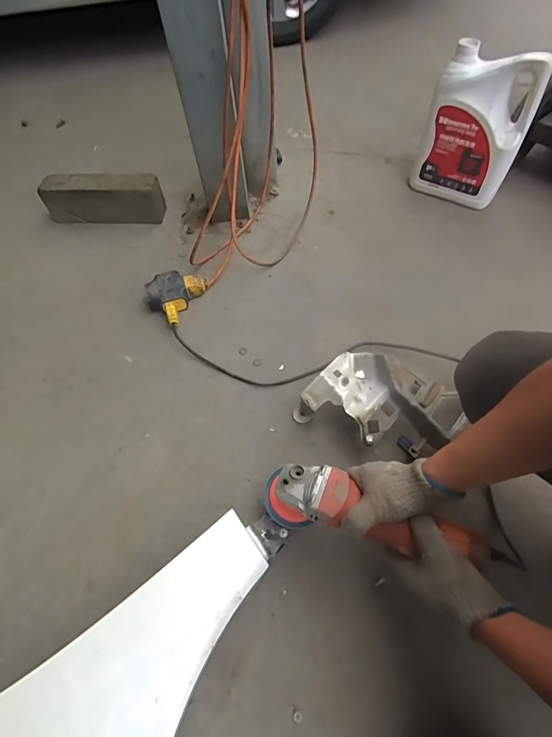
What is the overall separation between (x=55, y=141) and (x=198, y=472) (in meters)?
1.274

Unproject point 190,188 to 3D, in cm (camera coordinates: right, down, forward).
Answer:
(-22.8, -48.2, 100.0)

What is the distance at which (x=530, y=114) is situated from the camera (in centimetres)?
76.5

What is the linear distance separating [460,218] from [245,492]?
32.64 inches

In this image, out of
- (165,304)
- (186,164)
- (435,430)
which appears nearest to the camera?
(435,430)

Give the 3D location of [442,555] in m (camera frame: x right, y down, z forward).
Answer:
(0.185, 0.207, 0.411)

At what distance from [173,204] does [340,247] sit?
0.469m

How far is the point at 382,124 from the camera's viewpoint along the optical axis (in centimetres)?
132.8

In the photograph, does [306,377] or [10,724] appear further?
[306,377]

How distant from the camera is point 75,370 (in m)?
0.758

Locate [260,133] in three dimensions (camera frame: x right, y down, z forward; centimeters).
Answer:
(-3.6, -54.8, 86.9)

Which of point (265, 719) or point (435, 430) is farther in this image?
point (435, 430)

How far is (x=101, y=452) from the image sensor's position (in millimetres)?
671

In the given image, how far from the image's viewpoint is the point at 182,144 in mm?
1119

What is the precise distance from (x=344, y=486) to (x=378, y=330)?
1.342 ft

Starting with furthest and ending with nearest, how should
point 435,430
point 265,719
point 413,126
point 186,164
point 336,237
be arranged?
point 413,126 → point 186,164 → point 336,237 → point 435,430 → point 265,719

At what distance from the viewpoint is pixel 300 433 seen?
2.187 ft

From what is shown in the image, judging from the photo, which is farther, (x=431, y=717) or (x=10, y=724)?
(x=431, y=717)

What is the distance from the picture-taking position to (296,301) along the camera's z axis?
0.837 metres

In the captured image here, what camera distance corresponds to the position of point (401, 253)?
35.46 inches

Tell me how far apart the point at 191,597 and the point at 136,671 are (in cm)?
8.5

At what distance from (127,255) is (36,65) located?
1.022 metres

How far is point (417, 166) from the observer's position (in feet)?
3.126
